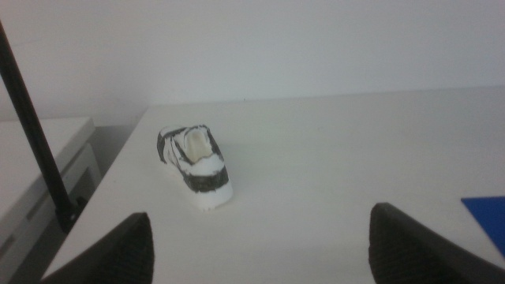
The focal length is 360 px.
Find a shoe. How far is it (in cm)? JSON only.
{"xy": [188, 148], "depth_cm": 38.4}
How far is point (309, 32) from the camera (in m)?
0.594
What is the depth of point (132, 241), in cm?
10.1
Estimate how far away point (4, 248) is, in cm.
40.0
